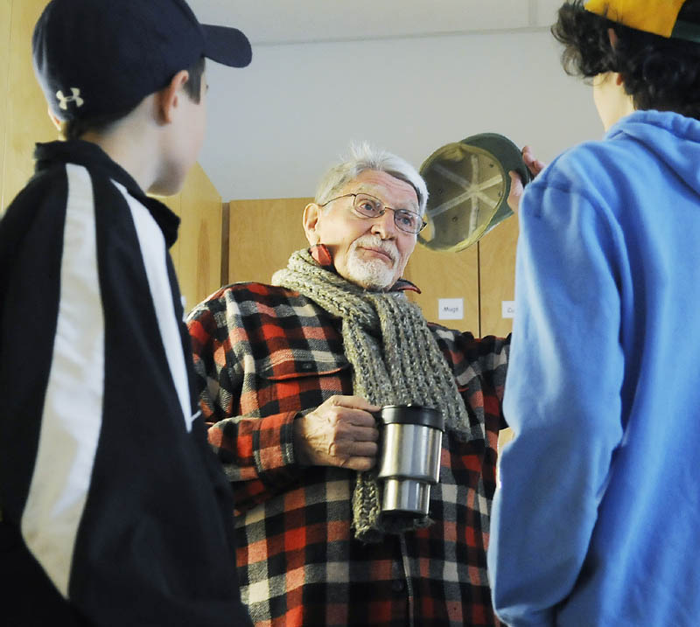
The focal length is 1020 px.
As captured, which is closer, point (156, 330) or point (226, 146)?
point (156, 330)

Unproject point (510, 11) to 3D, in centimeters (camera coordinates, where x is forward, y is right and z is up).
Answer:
(422, 67, 125)

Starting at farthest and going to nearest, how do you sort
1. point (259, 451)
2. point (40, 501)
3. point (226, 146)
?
point (226, 146)
point (259, 451)
point (40, 501)

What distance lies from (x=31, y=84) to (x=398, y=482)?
1.52 metres

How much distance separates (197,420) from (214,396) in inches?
33.1

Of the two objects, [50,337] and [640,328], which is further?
[640,328]

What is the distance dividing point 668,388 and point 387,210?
3.74 ft

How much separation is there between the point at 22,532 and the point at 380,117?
373 centimetres

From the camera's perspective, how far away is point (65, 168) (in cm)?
94

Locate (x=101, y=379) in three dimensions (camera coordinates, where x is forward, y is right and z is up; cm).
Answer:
(84, -21, -5)

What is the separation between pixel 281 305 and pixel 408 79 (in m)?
2.72

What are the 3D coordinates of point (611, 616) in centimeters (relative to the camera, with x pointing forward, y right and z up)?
(97, 25, -29)

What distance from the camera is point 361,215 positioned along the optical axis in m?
2.10

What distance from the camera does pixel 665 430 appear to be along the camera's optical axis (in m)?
1.02

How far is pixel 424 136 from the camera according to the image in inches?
170

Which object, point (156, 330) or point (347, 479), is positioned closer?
point (156, 330)

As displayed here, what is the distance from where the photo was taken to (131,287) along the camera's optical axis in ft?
2.89

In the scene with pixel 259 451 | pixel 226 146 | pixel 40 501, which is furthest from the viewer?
pixel 226 146

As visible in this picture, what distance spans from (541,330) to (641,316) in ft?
0.34

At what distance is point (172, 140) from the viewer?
3.52ft

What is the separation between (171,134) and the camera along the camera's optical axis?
1.07 metres

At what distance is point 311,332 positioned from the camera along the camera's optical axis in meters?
1.86

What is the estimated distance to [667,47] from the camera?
1.17 m
